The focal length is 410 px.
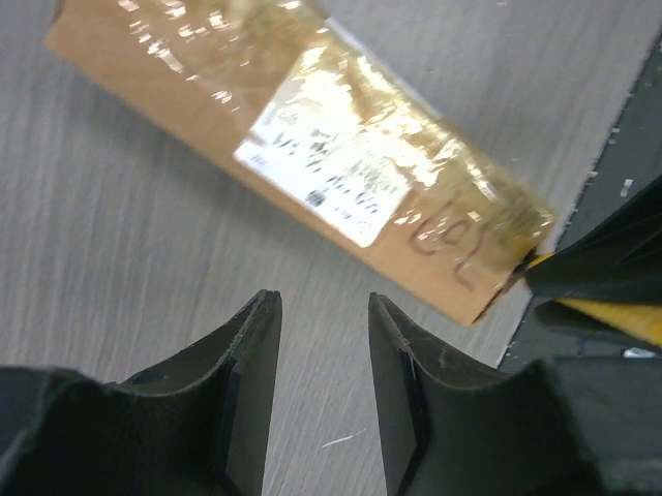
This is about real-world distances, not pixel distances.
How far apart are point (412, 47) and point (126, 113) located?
0.555ft

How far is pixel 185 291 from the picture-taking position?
0.853ft

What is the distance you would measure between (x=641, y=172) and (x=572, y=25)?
0.12 metres

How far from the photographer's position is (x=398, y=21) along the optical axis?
234mm

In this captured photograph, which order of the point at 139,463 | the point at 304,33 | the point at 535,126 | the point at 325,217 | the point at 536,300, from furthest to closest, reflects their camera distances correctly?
1. the point at 536,300
2. the point at 535,126
3. the point at 325,217
4. the point at 304,33
5. the point at 139,463

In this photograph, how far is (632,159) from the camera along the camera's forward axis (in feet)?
0.92

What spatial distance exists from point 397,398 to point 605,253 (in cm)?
12.3

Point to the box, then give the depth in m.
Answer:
(310, 155), 0.182 m

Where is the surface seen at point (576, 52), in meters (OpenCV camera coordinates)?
(0.155, -0.125, 0.254)

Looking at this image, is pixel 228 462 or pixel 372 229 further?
pixel 372 229

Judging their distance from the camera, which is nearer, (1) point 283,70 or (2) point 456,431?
(2) point 456,431

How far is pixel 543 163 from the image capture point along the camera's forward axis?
27.2 centimetres

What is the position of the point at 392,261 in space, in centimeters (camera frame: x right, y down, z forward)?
(3.0, 0.6, 20.0)

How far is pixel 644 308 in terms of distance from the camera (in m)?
0.14

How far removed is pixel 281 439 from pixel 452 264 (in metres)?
0.19

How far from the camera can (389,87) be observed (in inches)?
7.12

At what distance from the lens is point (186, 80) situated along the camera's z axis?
0.16m

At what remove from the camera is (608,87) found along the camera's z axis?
26.4 centimetres
